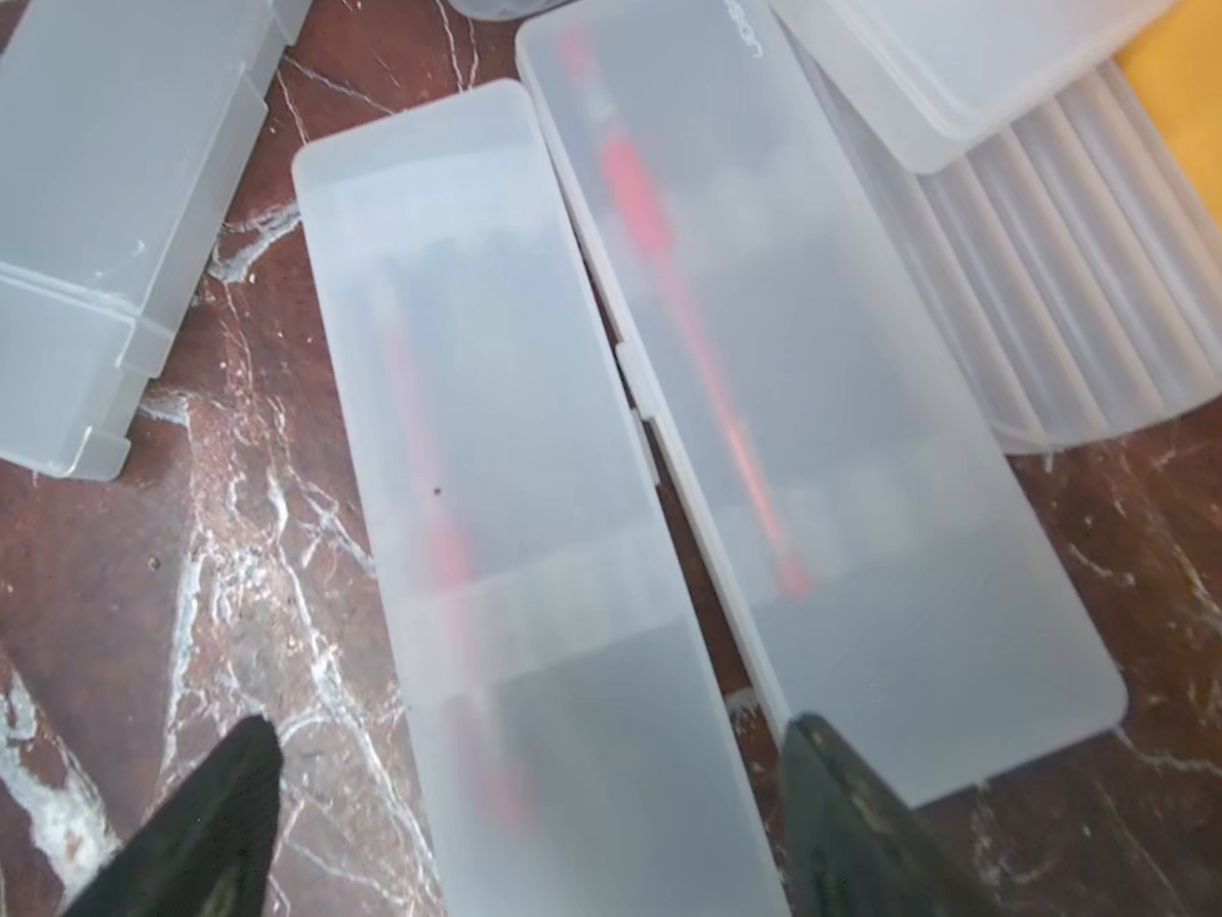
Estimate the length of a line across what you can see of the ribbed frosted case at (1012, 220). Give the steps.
Physical size ≈ 7.3 cm
Edge pixels: (911, 275), (1163, 141)
Size in pixels = √((1163 − 911)² + (275 − 141)²) = 285 px
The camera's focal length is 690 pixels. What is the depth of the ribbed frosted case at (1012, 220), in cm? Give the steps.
Depth = focal length × physical size / size in pixels = 690 × 7.3 / 285 = 17.7 cm
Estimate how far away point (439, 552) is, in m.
0.159
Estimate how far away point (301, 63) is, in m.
0.225
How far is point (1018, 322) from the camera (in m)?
0.170
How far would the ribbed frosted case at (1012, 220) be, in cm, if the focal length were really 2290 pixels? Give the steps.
Depth = focal length × physical size / size in pixels = 2290 × 7.3 / 285 = 58.7 cm
